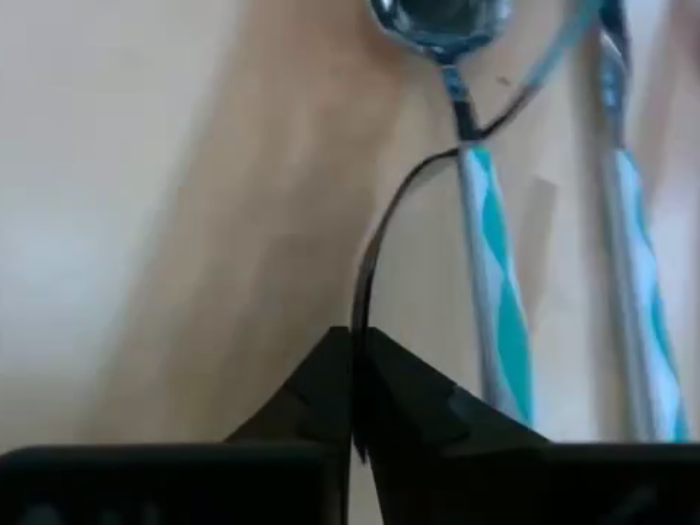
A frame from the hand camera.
Q: From the camera's point of view, is the spot at (x=687, y=343) or the spot at (x=18, y=327) farther away?
A: the spot at (x=687, y=343)
Q: I wonder if the spot at (x=678, y=362) is further away from the camera than the spot at (x=44, y=69). (Y/N)
A: Y
Q: Range to the spot at (x=336, y=219)? Use inches.
A: around 4.6 inches
Q: distance the spot at (x=683, y=295) and the spot at (x=687, y=343)
Use inches.
A: around 0.6 inches
